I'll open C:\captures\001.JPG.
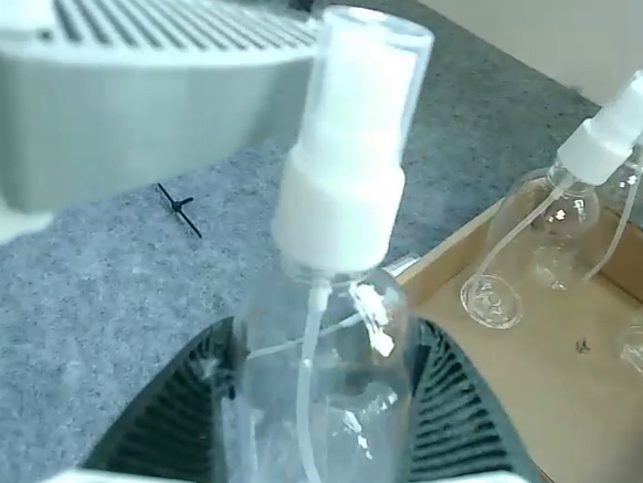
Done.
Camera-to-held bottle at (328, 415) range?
The z-distance from the camera to the held bottle at (328, 415) is 101 mm.

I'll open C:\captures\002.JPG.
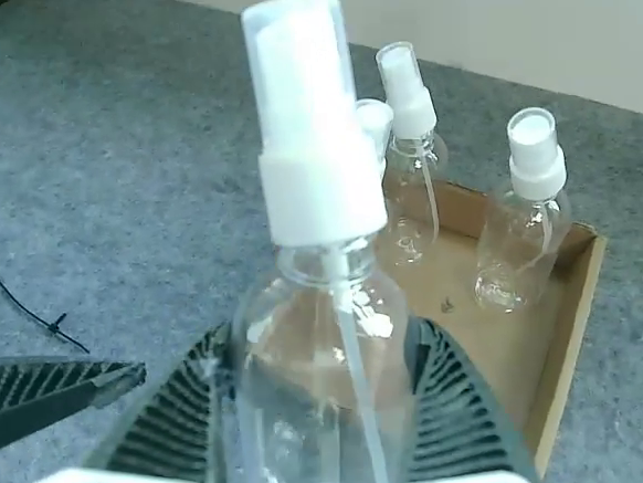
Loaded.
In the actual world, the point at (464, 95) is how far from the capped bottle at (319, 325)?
As the crow flies, the point at (464, 95) to the capped bottle at (319, 325) is 373 mm.

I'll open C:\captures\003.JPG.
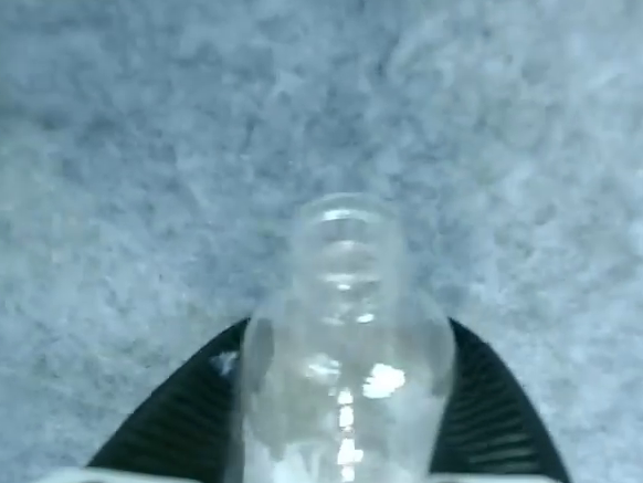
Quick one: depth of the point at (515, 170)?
Measured from the camera, the point at (515, 170) is 94 mm away.

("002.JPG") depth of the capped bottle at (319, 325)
The capped bottle at (319, 325) lies at roughly 98 mm from the camera.

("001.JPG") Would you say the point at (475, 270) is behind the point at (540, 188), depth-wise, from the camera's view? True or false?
true

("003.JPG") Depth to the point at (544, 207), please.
The depth of the point at (544, 207) is 98 mm.

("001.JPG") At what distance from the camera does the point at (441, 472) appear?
From where the picture was taken, the point at (441, 472) is about 80 mm away.

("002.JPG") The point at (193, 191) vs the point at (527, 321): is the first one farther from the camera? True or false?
true

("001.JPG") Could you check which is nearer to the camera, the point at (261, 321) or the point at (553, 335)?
When the point at (261, 321) and the point at (553, 335) are compared by distance to the camera, the closer is the point at (261, 321).

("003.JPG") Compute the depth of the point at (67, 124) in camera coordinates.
The point at (67, 124) is at a depth of 102 mm.

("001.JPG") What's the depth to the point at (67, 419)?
From where the picture was taken, the point at (67, 419) is about 234 mm away.

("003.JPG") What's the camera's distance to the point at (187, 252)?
The point at (187, 252) lies at roughly 116 mm from the camera.

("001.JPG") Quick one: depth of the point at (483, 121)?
The estimated depth of the point at (483, 121) from the camera is 401 mm.

